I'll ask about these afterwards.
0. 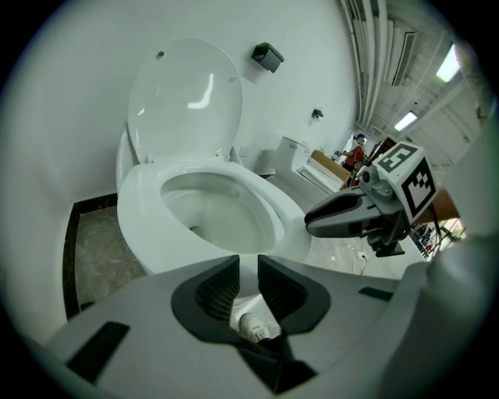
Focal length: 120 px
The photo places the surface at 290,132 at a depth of 1190 mm.
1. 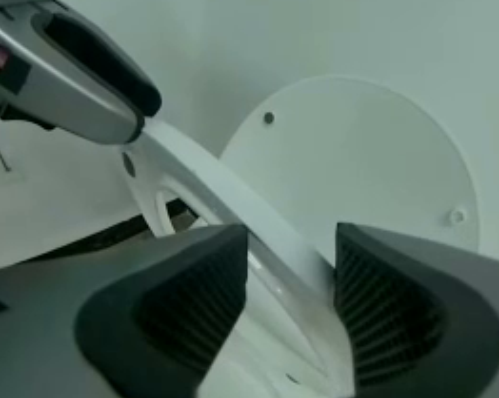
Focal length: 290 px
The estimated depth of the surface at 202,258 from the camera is 89 mm.
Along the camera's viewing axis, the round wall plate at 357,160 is 313 mm out.
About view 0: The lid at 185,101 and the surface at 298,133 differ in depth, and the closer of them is the lid at 185,101.
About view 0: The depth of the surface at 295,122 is 1131 mm.
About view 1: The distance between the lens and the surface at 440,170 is 251 mm.
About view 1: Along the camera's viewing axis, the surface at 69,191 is 834 mm out.
